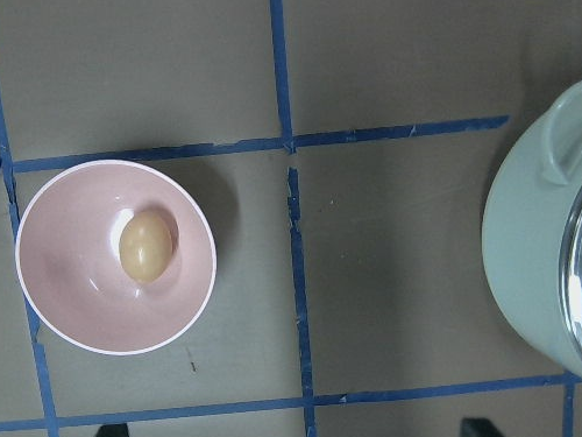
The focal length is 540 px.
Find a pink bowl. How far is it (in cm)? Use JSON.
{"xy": [78, 289], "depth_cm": 44.9}
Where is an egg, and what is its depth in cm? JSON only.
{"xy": [146, 242], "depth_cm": 42.9}
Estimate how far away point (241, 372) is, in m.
0.489
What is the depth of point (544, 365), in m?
0.486
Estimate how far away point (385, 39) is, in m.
0.434
